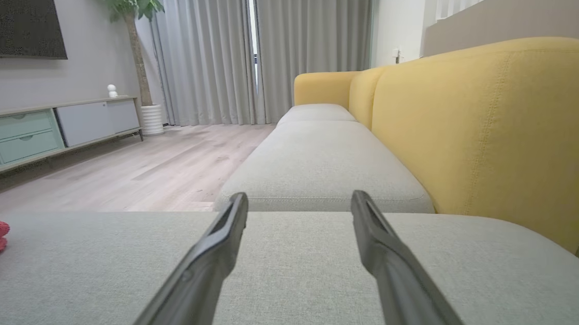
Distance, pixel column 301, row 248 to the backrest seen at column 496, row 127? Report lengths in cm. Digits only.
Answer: 44.9
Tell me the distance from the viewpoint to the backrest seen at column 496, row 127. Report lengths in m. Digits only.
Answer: 0.480
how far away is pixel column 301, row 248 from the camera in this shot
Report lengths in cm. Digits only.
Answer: 34.0
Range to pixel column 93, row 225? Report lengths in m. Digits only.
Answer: 0.446
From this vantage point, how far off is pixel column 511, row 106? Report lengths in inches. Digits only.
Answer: 18.2
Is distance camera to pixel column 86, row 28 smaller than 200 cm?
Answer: no
